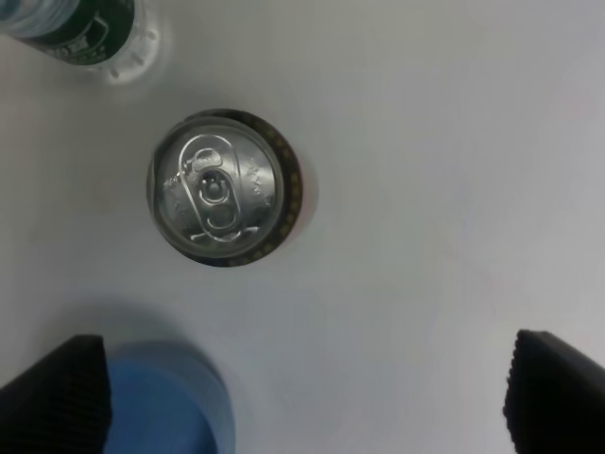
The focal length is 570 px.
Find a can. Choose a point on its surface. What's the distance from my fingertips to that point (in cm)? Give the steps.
Where the fingertips would meet: at (322, 376), depth ≈ 12.0 cm
Can: at (225, 179), depth ≈ 22.0 cm
Forward = object depth - fingertip depth = 22.0 - 12.0 = 10.0 cm
Right of the fingertips ≈ -3.4 cm
Down from the fingertips ≈ -5.0 cm
Straight-line distance = √(forward² + right² + down²) = √(10.0² + (-3.4)² + (-5.0)²) = 11.7 cm
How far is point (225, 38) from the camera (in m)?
0.33
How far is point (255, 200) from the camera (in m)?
0.22
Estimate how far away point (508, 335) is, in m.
0.32
